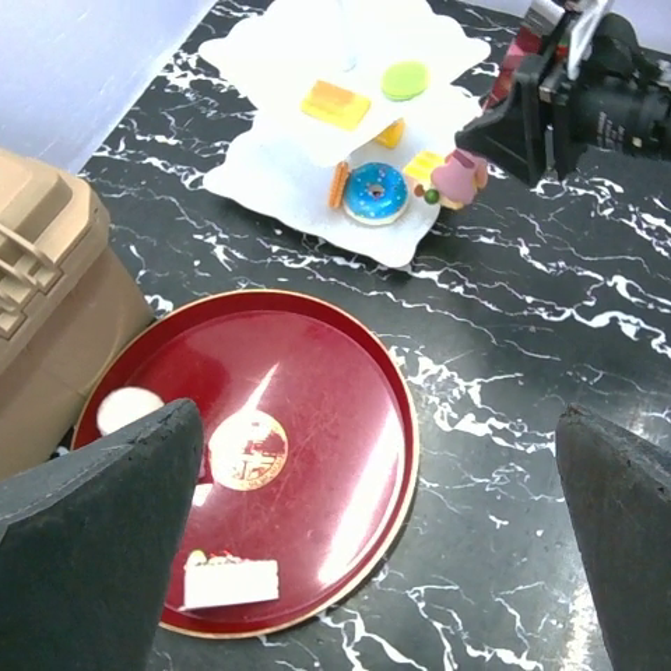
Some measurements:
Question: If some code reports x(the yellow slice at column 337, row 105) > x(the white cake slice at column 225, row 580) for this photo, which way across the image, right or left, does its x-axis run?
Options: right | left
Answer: right

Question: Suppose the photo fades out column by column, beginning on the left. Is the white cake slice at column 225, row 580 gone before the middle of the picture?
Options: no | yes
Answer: yes

